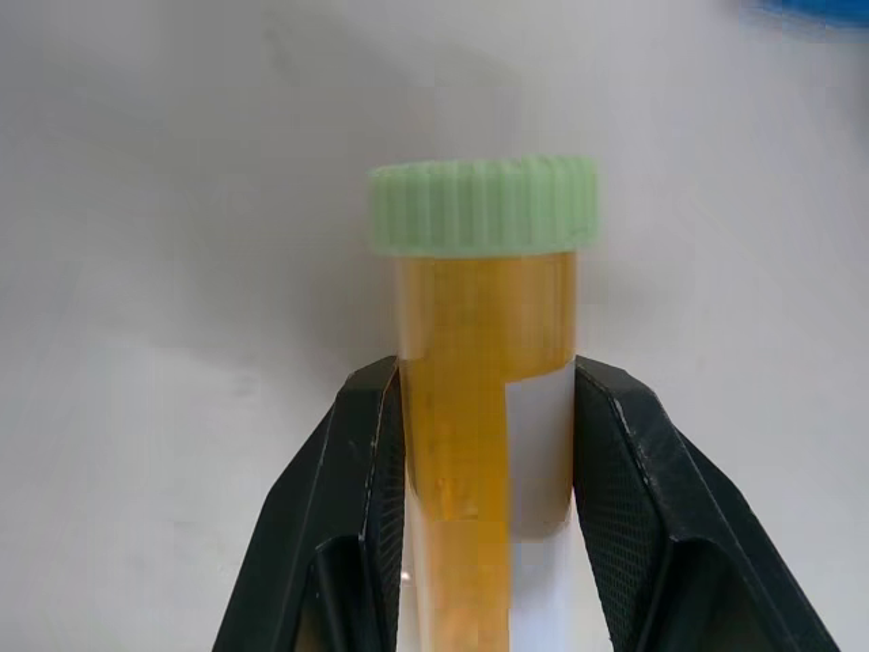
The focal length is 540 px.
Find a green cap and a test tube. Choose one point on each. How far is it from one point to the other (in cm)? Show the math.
Green cap: pixel (532, 204), depth: about 7.4 cm
Test tube: pixel (484, 237), depth: about 7.5 cm
Difference in the image plane: about 0.8 cm
Depth difference = 7.5 - 7.4 = 0.1 cm
Straight-line distance = sqrt(difference in the image plane^2 + depth difference^2) = sqrt(0.8^2 + 0.1^2) = 0.8 cm
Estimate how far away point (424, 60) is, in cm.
10.2
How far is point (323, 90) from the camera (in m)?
0.102
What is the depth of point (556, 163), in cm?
7.6
